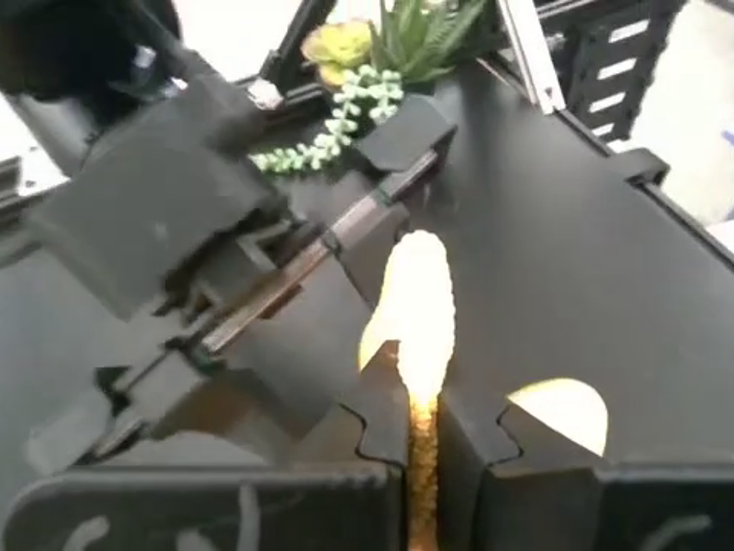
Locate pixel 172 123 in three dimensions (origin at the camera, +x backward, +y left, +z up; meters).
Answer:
(-0.133, 0.053, 0.041)

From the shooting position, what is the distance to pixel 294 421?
11.08 inches

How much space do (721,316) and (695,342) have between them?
0.083 feet

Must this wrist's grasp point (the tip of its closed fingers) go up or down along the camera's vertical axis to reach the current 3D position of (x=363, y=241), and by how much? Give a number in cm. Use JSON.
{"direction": "up", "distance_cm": 3.3}

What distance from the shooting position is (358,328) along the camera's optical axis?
1.030 feet

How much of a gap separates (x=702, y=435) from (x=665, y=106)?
5.540 ft

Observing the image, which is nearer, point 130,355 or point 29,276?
point 130,355

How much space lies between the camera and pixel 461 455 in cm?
6.8

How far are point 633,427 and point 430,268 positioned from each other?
21.0cm

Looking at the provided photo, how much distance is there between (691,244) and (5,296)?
48.7cm

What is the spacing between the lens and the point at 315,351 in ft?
1.008

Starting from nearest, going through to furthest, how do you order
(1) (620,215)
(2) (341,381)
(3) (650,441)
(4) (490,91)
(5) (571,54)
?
(3) (650,441)
(2) (341,381)
(1) (620,215)
(4) (490,91)
(5) (571,54)

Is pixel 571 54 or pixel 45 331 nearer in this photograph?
pixel 45 331

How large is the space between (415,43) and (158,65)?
0.749 feet

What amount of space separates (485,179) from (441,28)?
0.367ft

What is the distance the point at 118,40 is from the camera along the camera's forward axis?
164 millimetres

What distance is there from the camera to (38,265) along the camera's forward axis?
385 mm

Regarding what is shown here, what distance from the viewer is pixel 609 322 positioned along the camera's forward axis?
0.291 metres

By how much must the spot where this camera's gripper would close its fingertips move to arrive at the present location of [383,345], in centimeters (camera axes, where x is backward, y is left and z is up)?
(0.7, 0.6, 0.6)

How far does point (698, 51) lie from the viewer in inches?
68.85

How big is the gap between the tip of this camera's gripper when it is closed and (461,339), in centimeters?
19.6

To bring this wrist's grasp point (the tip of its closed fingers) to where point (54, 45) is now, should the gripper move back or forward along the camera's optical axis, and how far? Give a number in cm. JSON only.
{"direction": "forward", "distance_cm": 3.9}

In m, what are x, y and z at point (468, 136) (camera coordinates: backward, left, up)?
(-0.410, -0.084, 0.114)

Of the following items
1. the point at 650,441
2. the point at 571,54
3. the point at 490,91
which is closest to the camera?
the point at 650,441

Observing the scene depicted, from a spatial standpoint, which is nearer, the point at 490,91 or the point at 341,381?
the point at 341,381

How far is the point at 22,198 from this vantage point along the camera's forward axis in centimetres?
41.2

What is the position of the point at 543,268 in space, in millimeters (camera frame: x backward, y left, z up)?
(-321, -114, 4)
